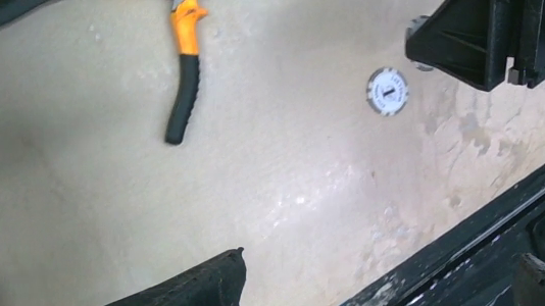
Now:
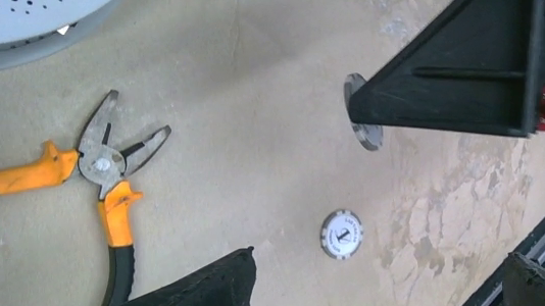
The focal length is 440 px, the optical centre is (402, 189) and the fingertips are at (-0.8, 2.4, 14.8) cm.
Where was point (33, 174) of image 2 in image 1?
out of view
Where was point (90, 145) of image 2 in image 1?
out of view
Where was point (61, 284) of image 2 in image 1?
[143, 81]
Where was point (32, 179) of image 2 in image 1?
out of view
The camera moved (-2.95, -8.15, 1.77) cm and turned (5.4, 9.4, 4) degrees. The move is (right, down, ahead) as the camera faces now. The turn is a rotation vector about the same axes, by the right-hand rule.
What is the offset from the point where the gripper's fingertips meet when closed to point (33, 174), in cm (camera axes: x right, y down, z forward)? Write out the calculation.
Same point in image 1: out of view, so can't triangulate
Depth ≈ 21.4 cm
Right of the camera ≈ -18.3 cm
Down from the camera ≈ -0.7 cm
From the fingertips = (right, down, depth) - fingertips = (-18.3, -0.7, 21.4) - (-0.8, 2.4, 14.8) = (-17.5, -3.1, 6.6) cm
Between the fingers? no
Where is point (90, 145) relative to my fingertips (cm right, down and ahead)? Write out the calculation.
Same point in image 1: out of view, so can't triangulate
Depth ≈ 23.2 cm
Right of the camera ≈ -16.7 cm
Down from the camera ≈ -2.4 cm
From the fingertips = (right, down, depth) - fingertips = (-16.7, -2.4, 23.2) - (-0.8, 2.4, 14.8) = (-15.9, -4.8, 8.4) cm
Between the fingers? no
